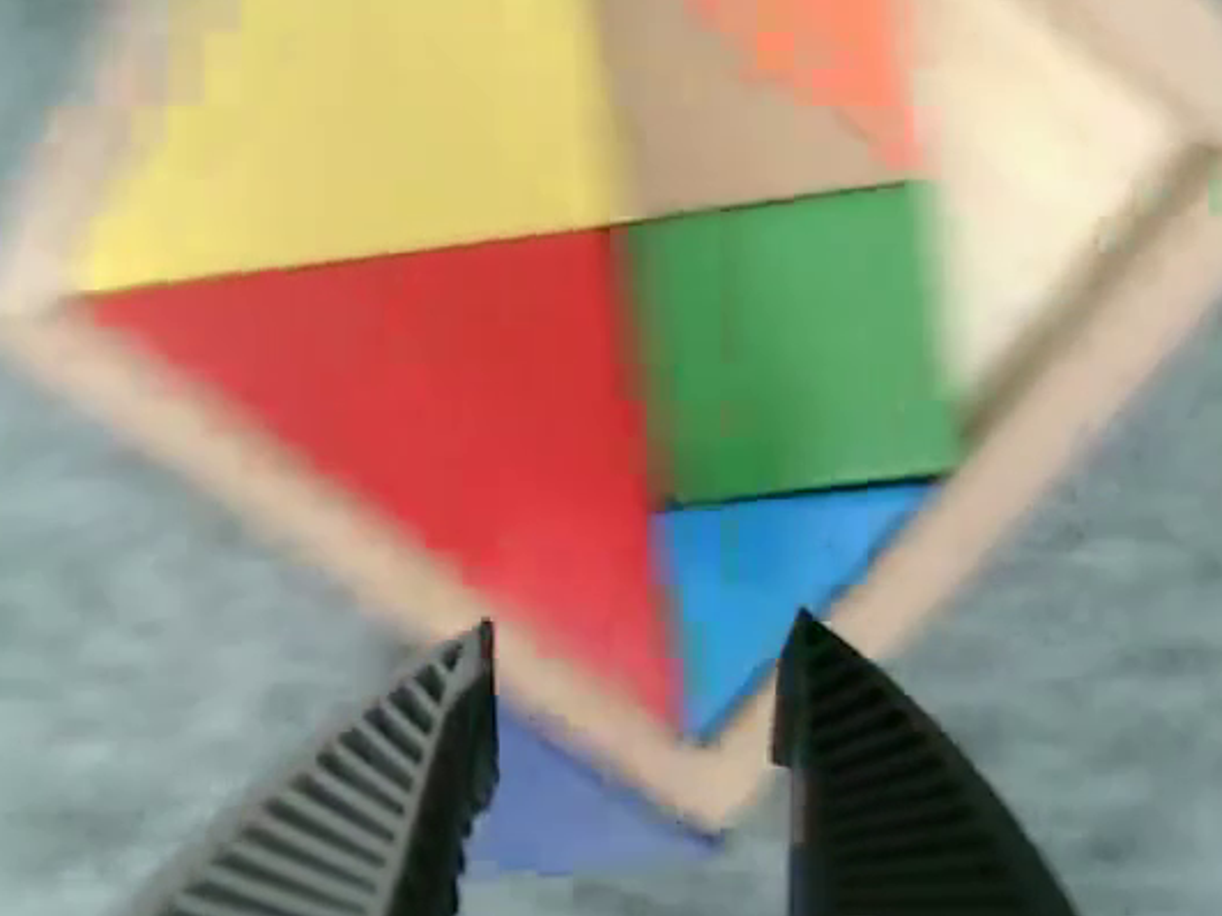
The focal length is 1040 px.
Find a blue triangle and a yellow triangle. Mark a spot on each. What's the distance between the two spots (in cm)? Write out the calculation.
Blue triangle: pixel (751, 562), depth ~ 12.8 cm
Yellow triangle: pixel (362, 107), depth ~ 10.9 cm
Offset in the image plane ~ 6.5 cm
Depth offset = 12.8 - 10.9 = 1.9 cm
Total distance = sqrt(offset in the image plane**2 + depth offset**2) = sqrt(6.5**2 + 1.9**2) = 6.8 cm
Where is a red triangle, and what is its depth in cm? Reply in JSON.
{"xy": [449, 383], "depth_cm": 11.9}
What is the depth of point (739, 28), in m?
0.10
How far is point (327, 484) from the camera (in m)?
0.12
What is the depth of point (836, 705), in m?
0.11
